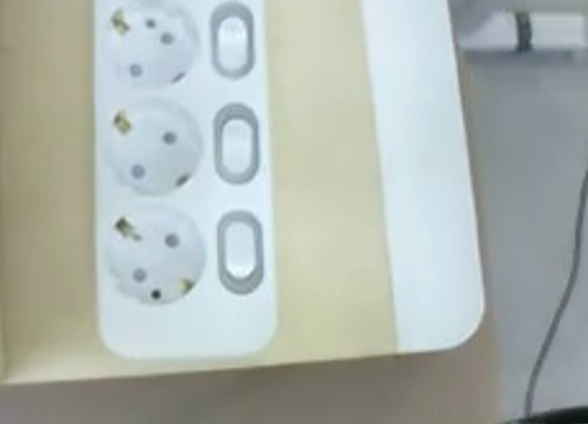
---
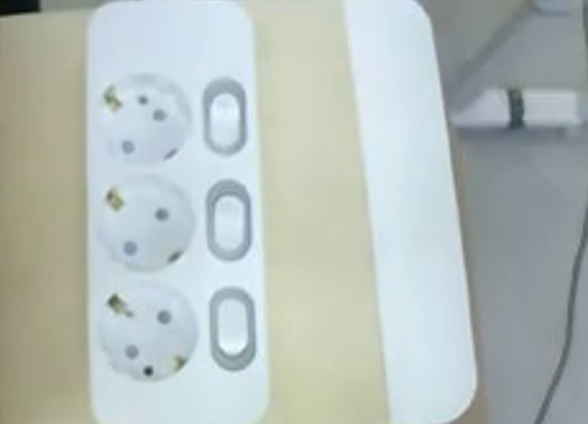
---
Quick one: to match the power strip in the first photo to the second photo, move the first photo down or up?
down
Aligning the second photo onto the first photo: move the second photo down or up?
up
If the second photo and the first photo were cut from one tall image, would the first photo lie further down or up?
down
